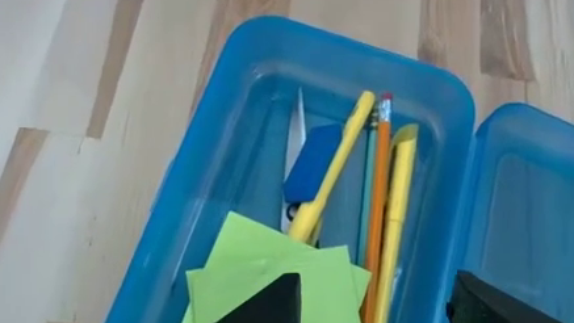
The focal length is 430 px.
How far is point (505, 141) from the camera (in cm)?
24.9
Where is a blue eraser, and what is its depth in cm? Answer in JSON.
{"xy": [311, 166], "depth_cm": 23.5}
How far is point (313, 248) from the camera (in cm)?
20.3
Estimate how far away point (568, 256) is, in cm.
25.4
